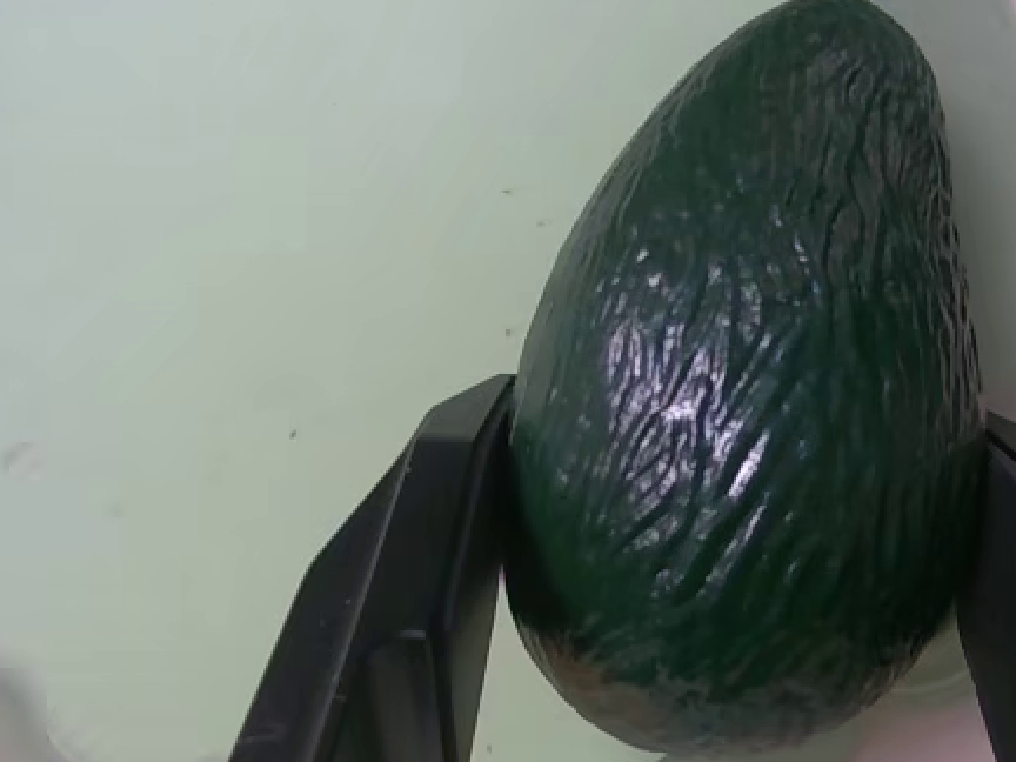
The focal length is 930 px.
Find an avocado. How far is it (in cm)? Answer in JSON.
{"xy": [751, 408], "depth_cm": 9.1}
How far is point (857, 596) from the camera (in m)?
0.10
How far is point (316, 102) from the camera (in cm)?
16.1
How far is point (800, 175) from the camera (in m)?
0.10
